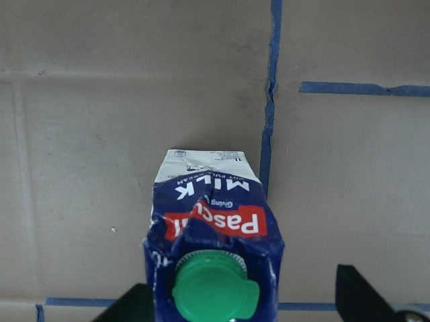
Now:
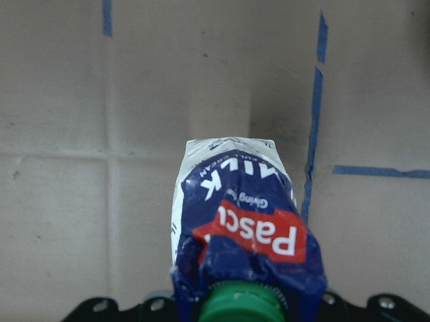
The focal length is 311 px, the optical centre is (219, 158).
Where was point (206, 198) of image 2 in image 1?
moved
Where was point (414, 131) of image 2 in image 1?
[400, 34]
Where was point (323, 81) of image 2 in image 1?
out of view
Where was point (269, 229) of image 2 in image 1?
moved
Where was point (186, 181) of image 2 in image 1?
moved
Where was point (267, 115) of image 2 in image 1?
[214, 15]
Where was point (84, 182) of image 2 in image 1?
out of view
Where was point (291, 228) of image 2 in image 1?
moved
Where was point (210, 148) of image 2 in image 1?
moved
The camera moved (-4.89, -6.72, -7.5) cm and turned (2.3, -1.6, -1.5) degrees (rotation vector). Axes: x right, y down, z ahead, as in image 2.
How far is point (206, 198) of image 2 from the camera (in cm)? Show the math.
In image 1: it moved, so can't triangulate
Depth by eye: about 13.6 cm
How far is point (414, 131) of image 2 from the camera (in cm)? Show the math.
In image 1: (400, 34)
Lens distortion: small
Corrected for the turn = (400, 34) rotated by (-2.3, 1.6, 1.5) degrees = (412, 51)
Parallax in y = 51 - 131 = -80 px
Pixels from centre = 51 - 158 = -107 px
Depth = (focal length * move down - pixels from centre * move ahead) / parallax = (311 * (-6.72) - (-107) * (-7.5)) / (-80) = (-2089.92 - 802.5) / (-80) = -2892.42 / (-80) = 36.2 cm
